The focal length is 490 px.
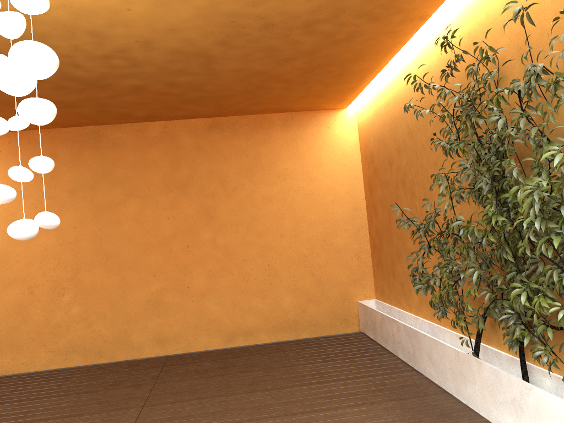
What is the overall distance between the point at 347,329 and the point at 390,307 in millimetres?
831

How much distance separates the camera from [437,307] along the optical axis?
358 centimetres

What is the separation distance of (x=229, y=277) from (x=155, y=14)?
3.70 m

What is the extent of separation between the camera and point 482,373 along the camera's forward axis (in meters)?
3.33

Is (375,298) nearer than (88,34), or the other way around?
(88,34)

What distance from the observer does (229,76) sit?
4.87m

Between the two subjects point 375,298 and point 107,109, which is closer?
point 107,109

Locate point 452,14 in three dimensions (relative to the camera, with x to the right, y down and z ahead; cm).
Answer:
(132, -153, 379)

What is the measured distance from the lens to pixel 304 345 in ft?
19.6

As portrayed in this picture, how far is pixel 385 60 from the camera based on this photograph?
484cm

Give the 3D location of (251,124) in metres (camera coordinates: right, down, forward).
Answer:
(-0.40, -1.15, 6.48)

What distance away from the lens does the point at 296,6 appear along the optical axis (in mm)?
3479

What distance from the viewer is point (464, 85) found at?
12.2 feet

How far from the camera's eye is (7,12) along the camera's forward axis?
1834 millimetres

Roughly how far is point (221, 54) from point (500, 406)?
11.3 ft

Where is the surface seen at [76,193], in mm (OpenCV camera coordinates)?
(-2601, -227, 6191)

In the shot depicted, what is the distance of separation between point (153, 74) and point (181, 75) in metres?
0.26

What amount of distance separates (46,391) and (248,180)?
131 inches

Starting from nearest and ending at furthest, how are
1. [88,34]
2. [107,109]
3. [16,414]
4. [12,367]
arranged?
1. [88,34]
2. [16,414]
3. [107,109]
4. [12,367]

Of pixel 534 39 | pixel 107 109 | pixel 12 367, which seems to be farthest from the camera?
pixel 12 367

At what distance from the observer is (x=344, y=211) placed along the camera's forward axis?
6556mm

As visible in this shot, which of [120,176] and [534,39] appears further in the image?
[120,176]

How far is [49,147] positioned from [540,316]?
572cm
